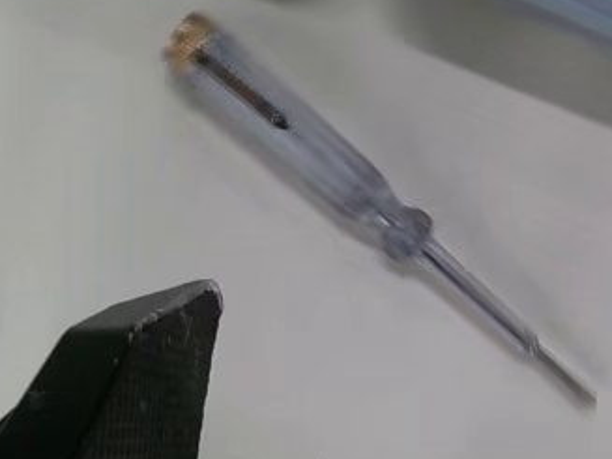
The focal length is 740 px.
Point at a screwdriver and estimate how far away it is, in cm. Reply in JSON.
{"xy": [210, 64], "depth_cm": 15.4}
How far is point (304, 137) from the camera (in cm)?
16.0
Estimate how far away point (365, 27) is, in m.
0.159
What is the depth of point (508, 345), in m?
0.173
